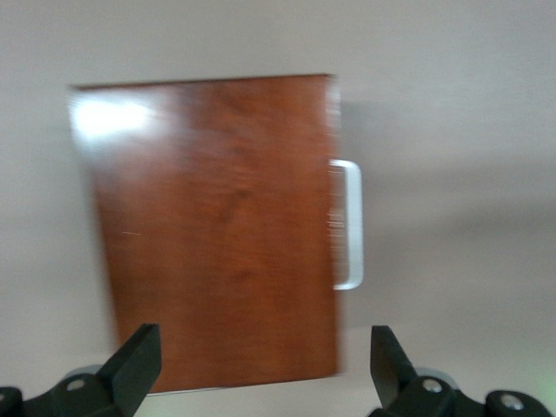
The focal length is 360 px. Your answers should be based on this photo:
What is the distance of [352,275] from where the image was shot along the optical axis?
626 mm

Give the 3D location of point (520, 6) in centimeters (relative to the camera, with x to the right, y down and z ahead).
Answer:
(39.1, -32.6, 56.4)

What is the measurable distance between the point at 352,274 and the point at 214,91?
404 mm

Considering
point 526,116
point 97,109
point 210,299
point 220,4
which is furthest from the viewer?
point 526,116

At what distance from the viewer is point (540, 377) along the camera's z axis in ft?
2.24

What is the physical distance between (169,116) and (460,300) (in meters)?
0.59

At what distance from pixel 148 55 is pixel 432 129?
0.47 meters

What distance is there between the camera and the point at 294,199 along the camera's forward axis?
1.251ft

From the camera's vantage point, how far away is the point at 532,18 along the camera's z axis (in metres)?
0.57

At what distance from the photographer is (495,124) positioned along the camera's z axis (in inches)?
23.39

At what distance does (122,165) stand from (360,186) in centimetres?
37.7

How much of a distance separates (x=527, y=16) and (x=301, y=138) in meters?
0.49

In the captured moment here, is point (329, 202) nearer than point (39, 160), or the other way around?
point (329, 202)

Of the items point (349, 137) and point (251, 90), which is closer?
point (251, 90)

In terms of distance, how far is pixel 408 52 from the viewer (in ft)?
1.86

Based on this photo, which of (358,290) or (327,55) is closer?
(327,55)

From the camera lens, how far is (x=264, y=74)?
1.852 feet

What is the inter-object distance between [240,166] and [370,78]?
0.32 m

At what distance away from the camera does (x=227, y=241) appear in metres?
0.39

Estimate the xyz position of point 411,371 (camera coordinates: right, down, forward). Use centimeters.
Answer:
(4.3, 5.3, 11.4)

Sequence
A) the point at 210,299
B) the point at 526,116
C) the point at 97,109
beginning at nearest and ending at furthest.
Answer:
the point at 97,109 → the point at 210,299 → the point at 526,116

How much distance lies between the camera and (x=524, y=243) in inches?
24.94

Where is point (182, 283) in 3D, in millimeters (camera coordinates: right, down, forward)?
(-103, 81, 391)
